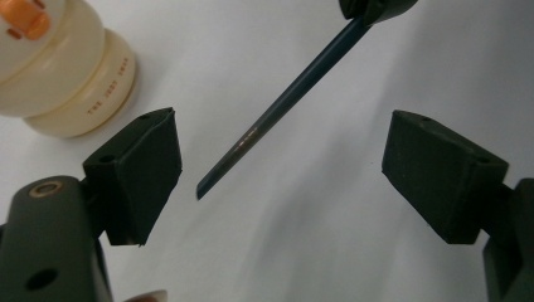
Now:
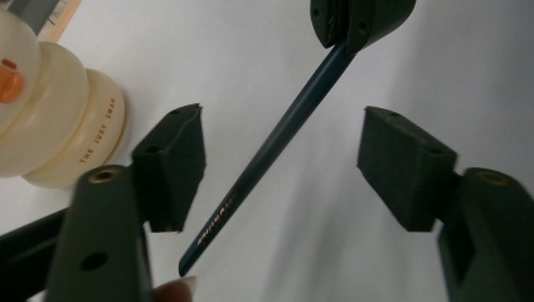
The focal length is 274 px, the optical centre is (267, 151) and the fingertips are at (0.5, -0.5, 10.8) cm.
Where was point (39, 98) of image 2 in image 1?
[60, 43]
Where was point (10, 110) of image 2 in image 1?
[33, 47]
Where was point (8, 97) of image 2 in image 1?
[33, 34]
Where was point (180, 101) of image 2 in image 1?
[190, 71]
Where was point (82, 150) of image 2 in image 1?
[91, 102]
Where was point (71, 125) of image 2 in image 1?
[84, 75]
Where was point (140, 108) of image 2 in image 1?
[150, 73]
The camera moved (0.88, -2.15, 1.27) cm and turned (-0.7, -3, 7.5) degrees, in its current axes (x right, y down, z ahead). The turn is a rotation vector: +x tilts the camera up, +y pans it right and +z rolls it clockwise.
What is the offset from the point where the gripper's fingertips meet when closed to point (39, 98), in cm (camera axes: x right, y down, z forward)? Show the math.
Match in image 1: (60, 43)
Lens distortion: small
Without the rotation = (60, 43) rotated by (0.7, 3, -7.5) degrees = (69, 69)
Disparity in x = 69 − 39 = 30 px
Pixels from centre = 69 − 267 = -198 px
Depth = (focal length × move right − pixels from centre × move ahead) ÷ disparity = (274 × 0.88 − (-198) × 1.27) ÷ 30 = (241.12 − (-251.46)) ÷ 30 = 492.58 ÷ 30 = 16.4 cm
Right of the camera ≈ -13.8 cm
Down from the camera ≈ -3.2 cm
From the fingertips = (right, down, depth) − fingertips = (-13.8, -3.2, 16.4) − (0.5, -0.5, 10.8) = (-14.3, -2.7, 5.6) cm
Between the fingers? no
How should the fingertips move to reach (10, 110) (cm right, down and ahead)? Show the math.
Match in image 1: (33, 47)
Lens distortion: small
Without the rotation = (33, 47) rotated by (0.7, 3, -7.5) degrees = (45, 77)
Disparity in x = 45 − 10 = 35 px
Pixels from centre = 45 − 267 = -222 px
Depth = (focal length × move right − pixels from centre × move ahead) ÷ disparity = (274 × 0.88 − (-222) × 1.27) ÷ 35 = (241.12 − (-281.94)) ÷ 35 = 523.06 ÷ 35 = 14.9 cm
Right of the camera = (x − centre x) × depth ÷ focal length = (10 − 267) × 14.9 ÷ 274 = -14.0 cm
Down from the camera = (y − centre y) × depth ÷ focal length = (110 − 151) × 14.9 ÷ 274 = -2.2 cm
From the fingertips = (right, down, depth) − fingertips = (-14.0, -2.2, 14.9) − (0.5, -0.5, 10.8) = (-14.5, -1.7, 4.1) cm
Between the fingers? no
